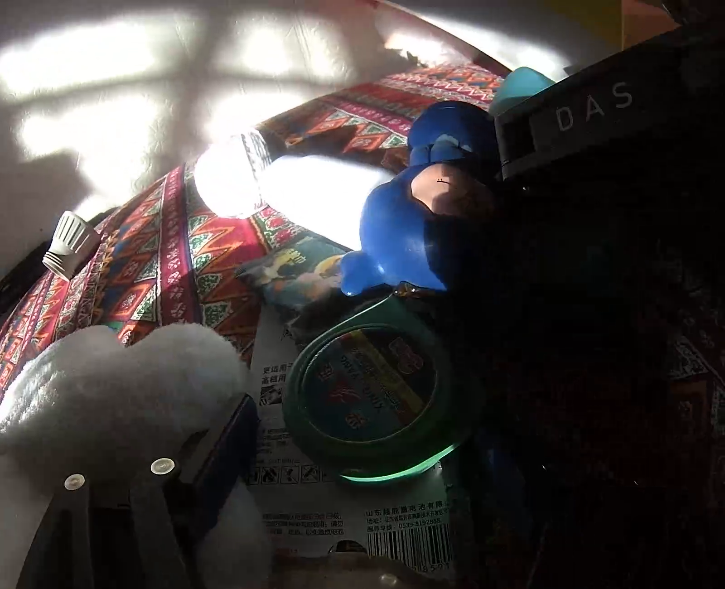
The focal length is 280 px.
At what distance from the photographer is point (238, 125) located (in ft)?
1.293

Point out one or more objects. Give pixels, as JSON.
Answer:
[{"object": "printed card", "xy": [316, 511]}, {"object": "white plush toy", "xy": [104, 399]}, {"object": "white ribbed cap", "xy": [68, 247]}, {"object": "blue doll", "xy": [408, 226]}, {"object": "round green tin", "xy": [376, 389]}, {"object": "white bottle", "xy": [290, 190]}]
